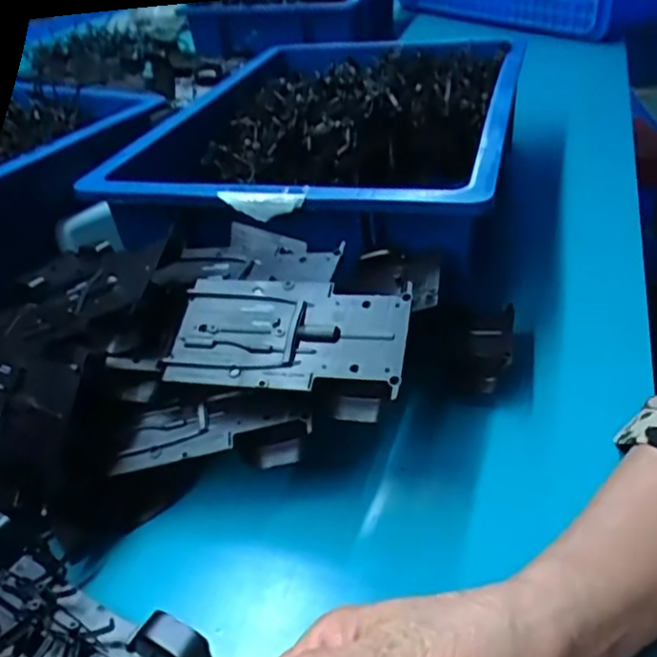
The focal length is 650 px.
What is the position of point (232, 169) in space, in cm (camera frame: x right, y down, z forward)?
(-8.9, -14.8, 60.9)

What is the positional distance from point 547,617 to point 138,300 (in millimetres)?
252

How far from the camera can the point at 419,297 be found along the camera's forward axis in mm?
397

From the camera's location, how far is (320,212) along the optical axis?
1.480ft

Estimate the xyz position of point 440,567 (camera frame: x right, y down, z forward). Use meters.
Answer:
(0.080, 0.170, 0.465)

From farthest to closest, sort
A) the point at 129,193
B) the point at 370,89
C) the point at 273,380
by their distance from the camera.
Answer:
the point at 370,89 > the point at 129,193 > the point at 273,380

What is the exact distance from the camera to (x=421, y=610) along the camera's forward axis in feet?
0.75

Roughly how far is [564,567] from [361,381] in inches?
5.09

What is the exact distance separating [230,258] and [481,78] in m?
0.45

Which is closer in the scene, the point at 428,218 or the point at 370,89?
the point at 428,218

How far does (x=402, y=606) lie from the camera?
0.23 metres

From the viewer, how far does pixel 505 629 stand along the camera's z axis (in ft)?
0.72

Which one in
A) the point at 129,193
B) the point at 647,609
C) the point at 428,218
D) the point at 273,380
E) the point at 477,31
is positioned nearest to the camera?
the point at 647,609

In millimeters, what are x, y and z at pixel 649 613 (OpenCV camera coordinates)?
(125, 111, 255)

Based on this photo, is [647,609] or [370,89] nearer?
[647,609]

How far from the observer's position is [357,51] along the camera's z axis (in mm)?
787

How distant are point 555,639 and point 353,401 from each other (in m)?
0.15

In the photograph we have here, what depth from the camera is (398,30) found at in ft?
5.54

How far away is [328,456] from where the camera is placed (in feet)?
1.25

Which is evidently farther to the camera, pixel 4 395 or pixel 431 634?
pixel 4 395

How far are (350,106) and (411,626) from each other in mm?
549

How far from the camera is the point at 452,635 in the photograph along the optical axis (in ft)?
0.71

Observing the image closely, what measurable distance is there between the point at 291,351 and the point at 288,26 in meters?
0.92
